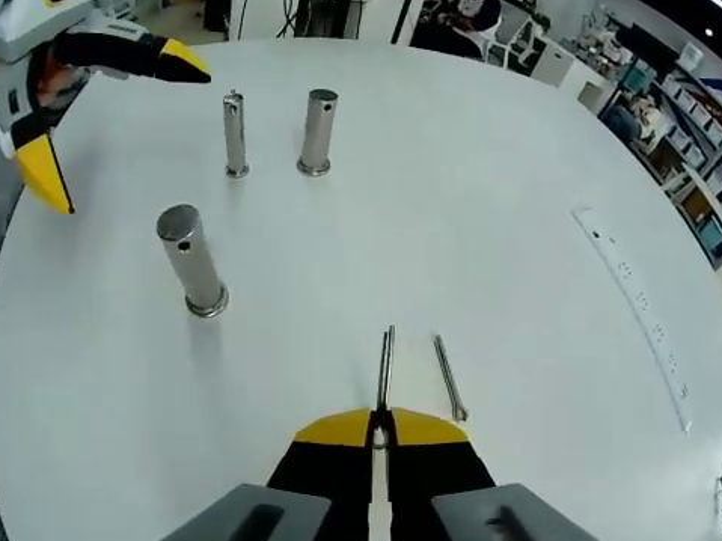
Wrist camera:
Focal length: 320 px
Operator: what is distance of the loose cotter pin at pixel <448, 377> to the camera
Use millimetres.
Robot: 169 millimetres
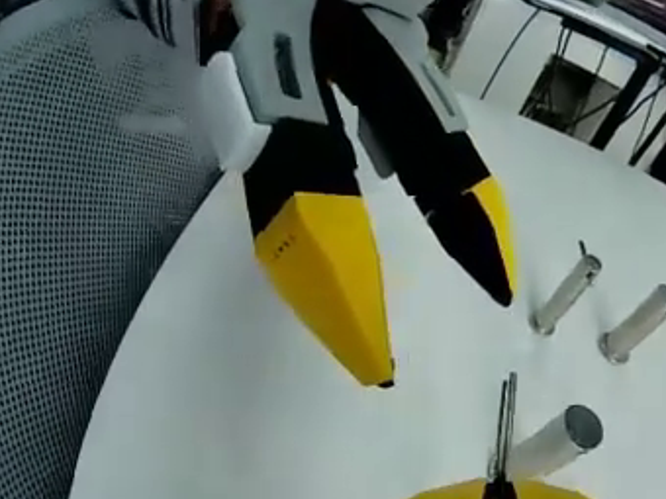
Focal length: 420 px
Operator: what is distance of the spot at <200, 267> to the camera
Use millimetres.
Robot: 236 millimetres
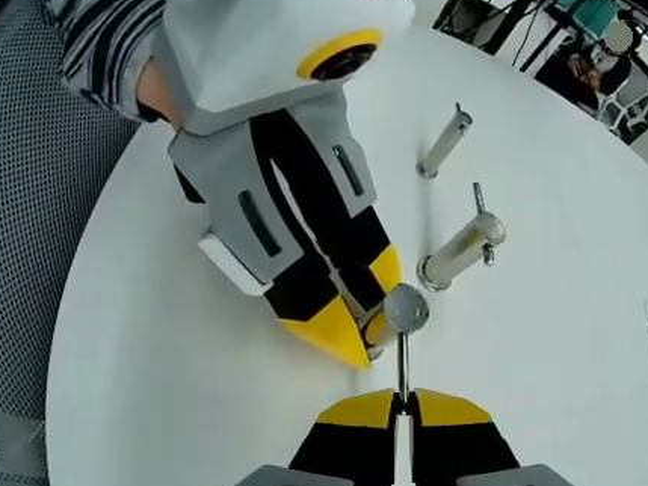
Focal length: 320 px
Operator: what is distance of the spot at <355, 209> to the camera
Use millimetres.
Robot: 146 millimetres
